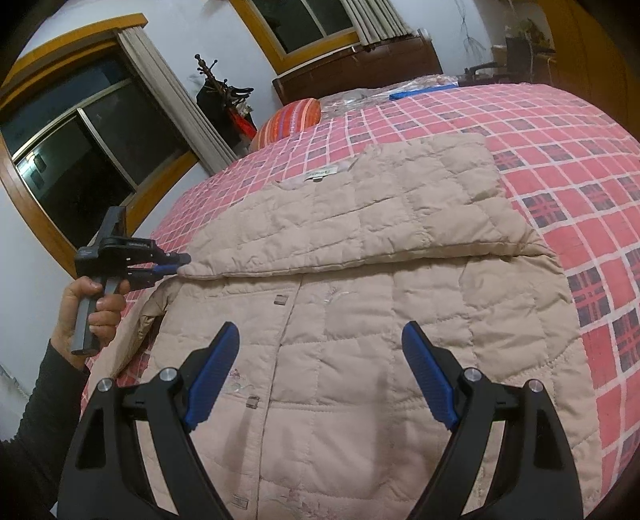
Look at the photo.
Which of pixel (190, 409) or the dark headboard is the shorter distance from the camera?
pixel (190, 409)
Which is closer to the camera if you compare pixel (322, 192) and pixel (271, 90)?
pixel (322, 192)
Identify the one closer to the camera: pixel (294, 393) or the striped orange pillow.
pixel (294, 393)
Where in the image can you see a large beige quilted jacket?
(360, 303)
What's the camera's distance to pixel (447, 277), in centimeters? Round it.
17
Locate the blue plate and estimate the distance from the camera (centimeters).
Blue plate not found.
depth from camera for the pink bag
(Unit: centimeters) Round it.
Pink bag not visible.
